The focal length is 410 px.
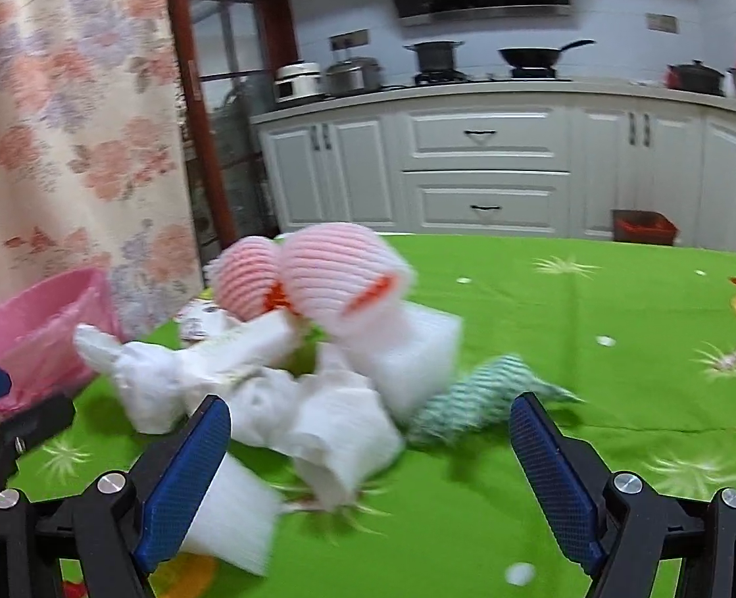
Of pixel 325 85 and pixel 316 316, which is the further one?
pixel 325 85

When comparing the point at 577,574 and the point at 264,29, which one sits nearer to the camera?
the point at 577,574

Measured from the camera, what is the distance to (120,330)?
16.10 inches

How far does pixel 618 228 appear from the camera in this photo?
1.298 meters

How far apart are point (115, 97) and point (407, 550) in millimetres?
802

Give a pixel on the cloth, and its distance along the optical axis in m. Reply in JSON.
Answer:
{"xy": [598, 354], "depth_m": 0.264}

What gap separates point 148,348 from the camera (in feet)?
0.861

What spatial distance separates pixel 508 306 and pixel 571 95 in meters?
1.392

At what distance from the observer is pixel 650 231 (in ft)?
3.966

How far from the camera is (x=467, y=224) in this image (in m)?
1.743

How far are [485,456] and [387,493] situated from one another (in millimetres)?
59

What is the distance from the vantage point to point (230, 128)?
2.046m

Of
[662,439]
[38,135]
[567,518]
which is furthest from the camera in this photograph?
[38,135]

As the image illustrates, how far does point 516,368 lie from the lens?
226 millimetres

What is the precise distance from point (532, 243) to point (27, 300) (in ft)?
2.211

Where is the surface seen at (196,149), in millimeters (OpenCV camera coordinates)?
(-867, -754, 1828)

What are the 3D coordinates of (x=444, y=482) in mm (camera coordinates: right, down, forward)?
(42, 100, 203)

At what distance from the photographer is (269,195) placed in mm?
2287
